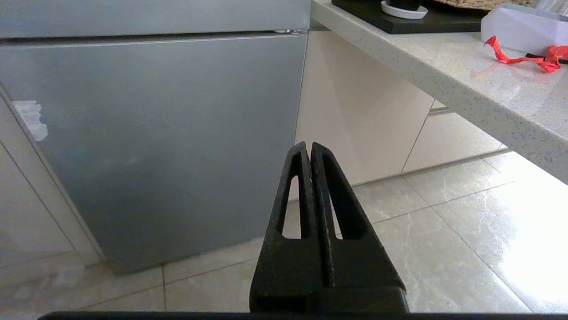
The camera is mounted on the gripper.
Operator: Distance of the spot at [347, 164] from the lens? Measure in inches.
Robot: Maybe 52.7 in.
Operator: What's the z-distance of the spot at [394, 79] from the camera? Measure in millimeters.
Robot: Around 1101 mm.
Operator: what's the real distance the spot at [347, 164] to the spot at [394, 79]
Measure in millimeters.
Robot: I get 426 mm.
